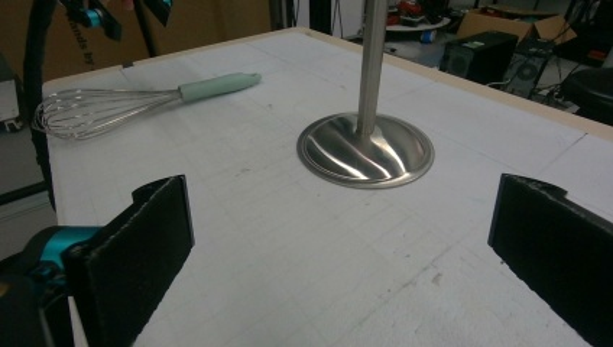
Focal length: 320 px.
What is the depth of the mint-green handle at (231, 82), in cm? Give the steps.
Real span ≈ 12.2 cm
Edges: (181, 94), (260, 76)
Span in the image = √((260 - 181)² + (94 - 76)²) = 81 px
Depth = focal length × real span / span in the image = 320 × 12.2 / 81 = 48.2 cm
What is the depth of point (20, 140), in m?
1.350
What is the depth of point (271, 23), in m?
1.656
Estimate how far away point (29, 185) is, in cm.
110.5
